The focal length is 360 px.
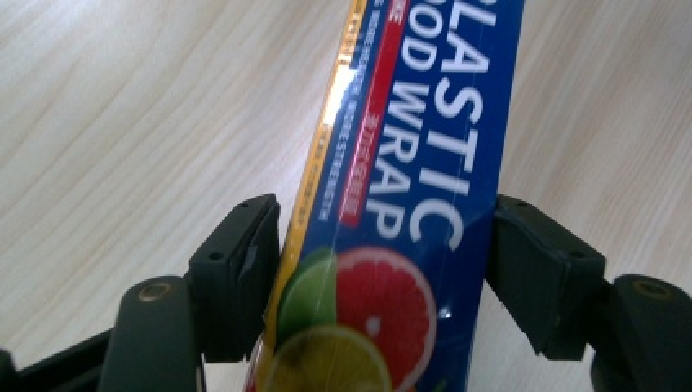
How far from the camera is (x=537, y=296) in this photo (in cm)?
7.1

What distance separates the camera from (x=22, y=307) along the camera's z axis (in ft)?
0.411

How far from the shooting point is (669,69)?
0.531 ft

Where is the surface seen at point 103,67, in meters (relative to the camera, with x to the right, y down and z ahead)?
(-0.099, -0.052, 0.143)

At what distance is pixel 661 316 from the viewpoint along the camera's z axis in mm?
56

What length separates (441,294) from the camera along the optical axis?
7.2cm

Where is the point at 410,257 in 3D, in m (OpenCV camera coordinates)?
(0.013, 0.012, 0.072)

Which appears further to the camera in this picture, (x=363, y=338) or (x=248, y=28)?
(x=248, y=28)

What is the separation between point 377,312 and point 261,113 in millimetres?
102

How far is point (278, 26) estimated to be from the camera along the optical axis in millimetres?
151

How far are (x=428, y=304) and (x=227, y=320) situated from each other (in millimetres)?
39

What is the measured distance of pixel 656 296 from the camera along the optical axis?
60 millimetres

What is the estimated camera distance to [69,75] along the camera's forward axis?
0.463ft

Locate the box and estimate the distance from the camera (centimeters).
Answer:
[425, 164], 7.6 centimeters

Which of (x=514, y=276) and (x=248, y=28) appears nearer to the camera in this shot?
(x=514, y=276)

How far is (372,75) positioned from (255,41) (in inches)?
3.64

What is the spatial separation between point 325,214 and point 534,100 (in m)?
0.127

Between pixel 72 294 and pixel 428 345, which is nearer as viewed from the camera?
pixel 428 345
